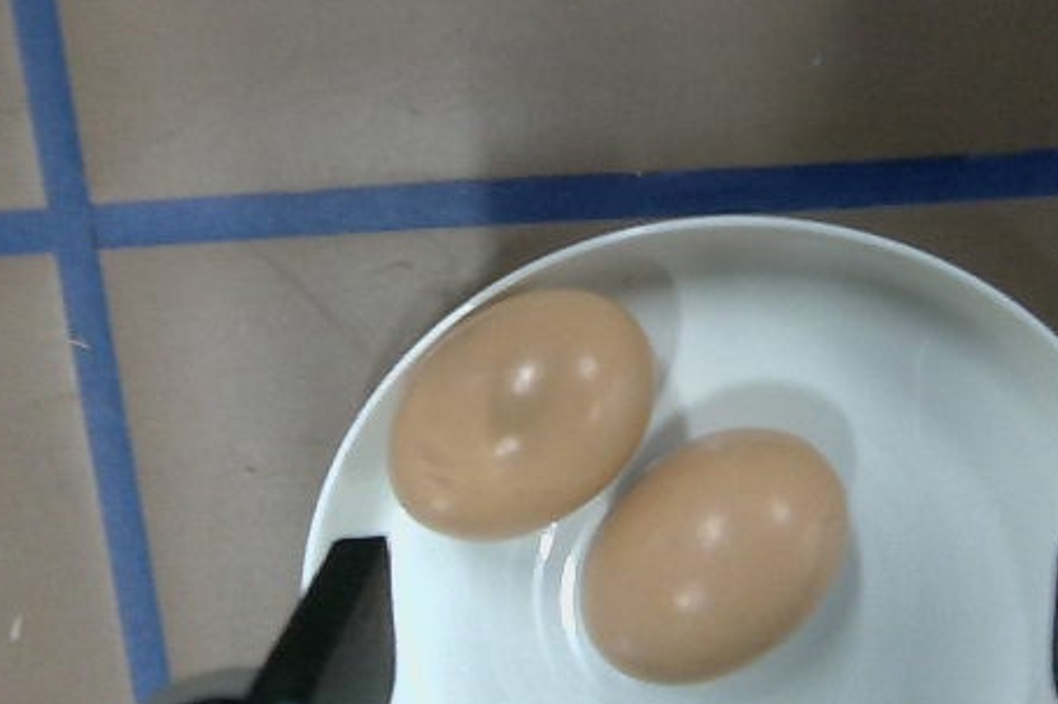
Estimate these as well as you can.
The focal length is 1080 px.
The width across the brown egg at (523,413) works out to 0.057 meters.
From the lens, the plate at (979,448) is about 0.230 meters away.
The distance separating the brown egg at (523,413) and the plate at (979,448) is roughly 0.100 meters.
